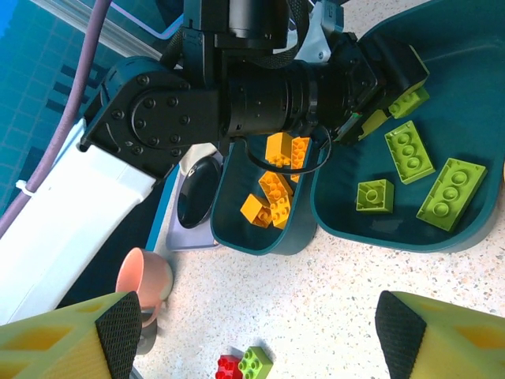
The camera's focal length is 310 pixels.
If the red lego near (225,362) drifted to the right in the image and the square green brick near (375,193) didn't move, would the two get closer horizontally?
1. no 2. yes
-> 2
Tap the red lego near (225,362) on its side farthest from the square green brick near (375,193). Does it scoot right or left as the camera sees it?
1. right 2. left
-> 1
